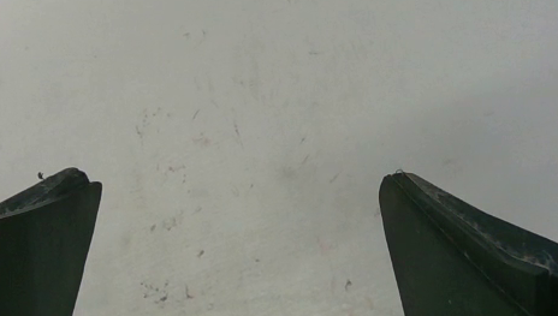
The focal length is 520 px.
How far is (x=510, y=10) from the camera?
1.280 feet

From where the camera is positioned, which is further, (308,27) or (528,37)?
(308,27)

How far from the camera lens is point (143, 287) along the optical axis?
1.253 ft

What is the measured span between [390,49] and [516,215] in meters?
0.15

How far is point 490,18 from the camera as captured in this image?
39.2 cm

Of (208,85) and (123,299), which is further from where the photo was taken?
(208,85)

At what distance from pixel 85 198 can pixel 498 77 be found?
0.32m

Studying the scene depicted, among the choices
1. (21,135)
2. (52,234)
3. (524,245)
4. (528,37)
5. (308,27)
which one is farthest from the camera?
(21,135)

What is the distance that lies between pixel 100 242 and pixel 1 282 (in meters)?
0.33

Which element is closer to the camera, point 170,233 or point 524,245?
point 524,245

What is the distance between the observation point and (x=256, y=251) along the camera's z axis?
1.215ft

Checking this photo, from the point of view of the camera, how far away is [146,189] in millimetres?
412

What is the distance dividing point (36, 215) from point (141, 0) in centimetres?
43.2

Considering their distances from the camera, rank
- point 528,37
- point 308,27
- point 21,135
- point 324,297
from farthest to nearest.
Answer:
point 21,135 → point 308,27 → point 528,37 → point 324,297

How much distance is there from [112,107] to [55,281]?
35.8cm

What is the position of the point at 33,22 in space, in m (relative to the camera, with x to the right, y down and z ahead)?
(-0.259, -0.143, 0.523)

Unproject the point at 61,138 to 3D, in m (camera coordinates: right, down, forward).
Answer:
(-0.194, -0.017, 0.454)

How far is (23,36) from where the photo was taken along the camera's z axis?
51.9 cm

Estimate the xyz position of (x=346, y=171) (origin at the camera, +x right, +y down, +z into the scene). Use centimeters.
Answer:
(4.7, 0.9, 37.6)

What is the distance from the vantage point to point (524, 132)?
354 millimetres

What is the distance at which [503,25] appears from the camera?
15.23 inches

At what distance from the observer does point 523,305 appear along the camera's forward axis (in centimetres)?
7.8

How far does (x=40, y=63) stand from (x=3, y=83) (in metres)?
0.04
